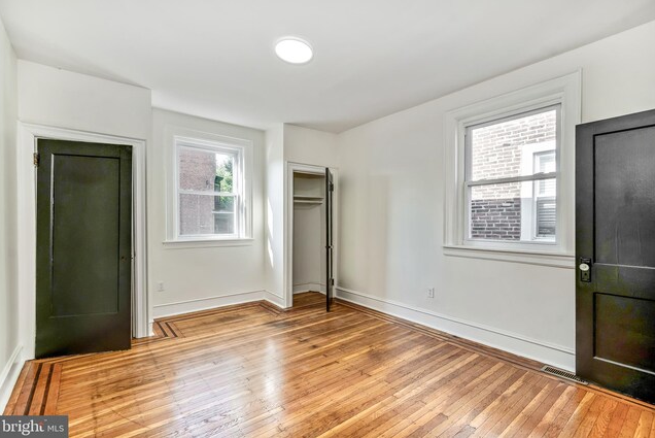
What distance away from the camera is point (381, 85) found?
329 cm

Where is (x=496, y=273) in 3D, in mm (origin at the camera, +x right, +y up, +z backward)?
(1676, -541, -3152)

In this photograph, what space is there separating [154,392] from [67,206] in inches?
73.6

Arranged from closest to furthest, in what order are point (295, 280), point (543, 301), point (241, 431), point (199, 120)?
point (241, 431), point (543, 301), point (199, 120), point (295, 280)

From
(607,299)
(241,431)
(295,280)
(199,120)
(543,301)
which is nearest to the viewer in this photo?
(241,431)

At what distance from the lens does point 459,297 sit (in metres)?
3.46

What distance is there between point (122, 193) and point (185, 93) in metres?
1.28

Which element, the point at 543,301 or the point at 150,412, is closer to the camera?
the point at 150,412

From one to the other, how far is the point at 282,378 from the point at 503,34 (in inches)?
124

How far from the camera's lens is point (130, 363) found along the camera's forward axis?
2800mm

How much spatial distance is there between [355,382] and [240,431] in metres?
0.94

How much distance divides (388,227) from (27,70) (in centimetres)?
404

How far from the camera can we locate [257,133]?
489cm

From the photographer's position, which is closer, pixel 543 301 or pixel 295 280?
pixel 543 301

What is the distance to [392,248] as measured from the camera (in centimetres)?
421

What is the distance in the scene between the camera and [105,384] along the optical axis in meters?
2.43

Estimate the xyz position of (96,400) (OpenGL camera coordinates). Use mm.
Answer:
(-1617, -1268, -2217)

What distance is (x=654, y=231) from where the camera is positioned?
2.19 metres

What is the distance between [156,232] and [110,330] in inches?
53.1

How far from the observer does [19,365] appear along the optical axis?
2554mm

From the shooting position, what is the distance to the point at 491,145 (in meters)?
3.32

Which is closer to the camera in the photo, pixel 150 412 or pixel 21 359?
pixel 150 412

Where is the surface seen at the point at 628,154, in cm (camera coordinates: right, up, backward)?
(217, 47, -230)
